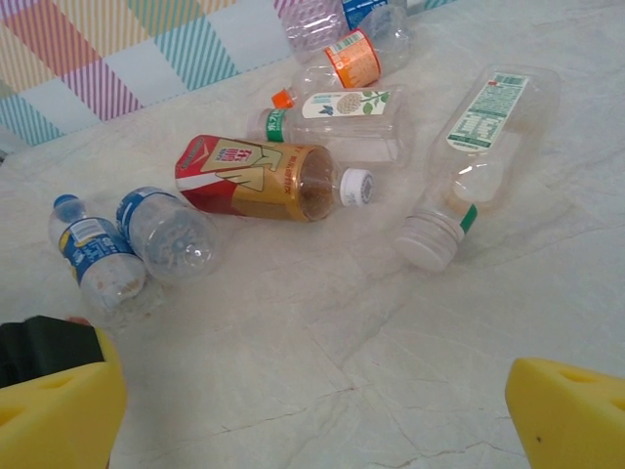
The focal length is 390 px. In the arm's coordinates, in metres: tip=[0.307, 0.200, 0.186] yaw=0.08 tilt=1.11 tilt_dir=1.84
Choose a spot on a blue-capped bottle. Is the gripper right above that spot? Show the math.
Blue-capped bottle: pixel (115, 283)
Spot straight below the gripper: (416, 454)
Error right in the picture ≈ -0.212 m
Error up in the picture ≈ 0.123 m
Picture right, in the arm's axes = (cos(yaw), sin(yaw)) = (cos(0.08), sin(0.08)) = (0.997, 0.080)
Picture up, in the arm's axes = (-sin(yaw), cos(yaw)) = (-0.080, 0.997)
Move = error right × picture right + error up × picture up = -0.212 × (0.997, 0.080) + 0.123 × (-0.080, 0.997) = (-0.221, 0.106) m
Goal = tip + move = (0.307, 0.200) + (-0.221, 0.106) = (0.086, 0.306) m
Distance to move = √((-0.221)² + 0.106²) = 0.245 m
Lined up (within 0.02 m)? 0.245 ≥ 0.02, so no
